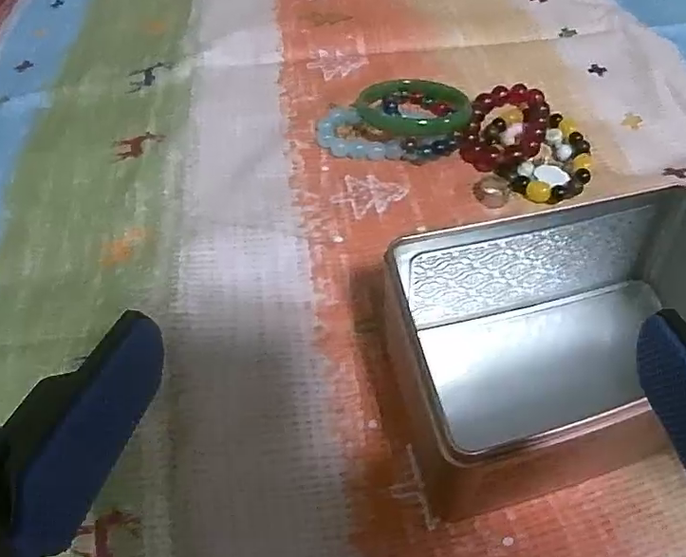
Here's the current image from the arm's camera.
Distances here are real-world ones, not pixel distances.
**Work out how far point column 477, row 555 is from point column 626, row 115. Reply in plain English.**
The actual distance between point column 477, row 555 and point column 626, row 115 is close to 30.1 cm.

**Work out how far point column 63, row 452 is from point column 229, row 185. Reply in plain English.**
The actual distance between point column 63, row 452 and point column 229, row 185 is close to 26.7 cm.

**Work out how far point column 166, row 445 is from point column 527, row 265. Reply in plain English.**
The actual distance between point column 166, row 445 and point column 527, row 265 is close to 17.2 cm.

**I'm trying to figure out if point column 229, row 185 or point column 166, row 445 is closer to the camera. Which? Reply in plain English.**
Of the two, point column 229, row 185 and point column 166, row 445, the one nearest the camera is point column 166, row 445.

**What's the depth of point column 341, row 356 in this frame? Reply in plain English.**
In this image, the depth of point column 341, row 356 is roughly 26.4 cm.

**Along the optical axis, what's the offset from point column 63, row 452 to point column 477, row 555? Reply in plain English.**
Along the optical axis, point column 477, row 555 lies beyond point column 63, row 452 by 12.5 cm.

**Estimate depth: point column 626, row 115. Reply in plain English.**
The z-distance from the camera to point column 626, row 115 is 35.4 cm.

